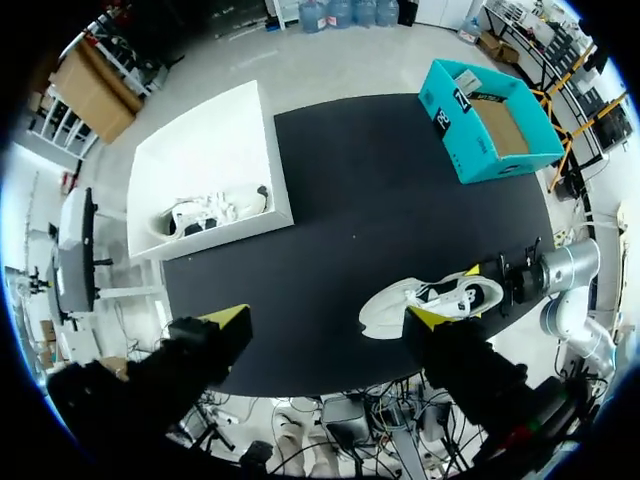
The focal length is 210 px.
(1) Tell me how far into the scene the shoe at (431, 298) sits, measured from the camera. [cm]
Solution: The shoe at (431, 298) sits 32.5 centimetres from the camera.
(2) Distance of the spot at (473, 191) from the lens, in cm?
Solution: The camera is separated from the spot at (473, 191) by 42.0 centimetres.
(3) Which has the lower depth value, the spot at (374, 77) or the spot at (496, 256)?
Solution: For the spot at (374, 77) versus the spot at (496, 256), closer to the camera is the spot at (496, 256).
(4) Estimate the distance from the camera to the spot at (259, 195). [cm]
Solution: In this image, the depth of the spot at (259, 195) is roughly 39.9 centimetres.
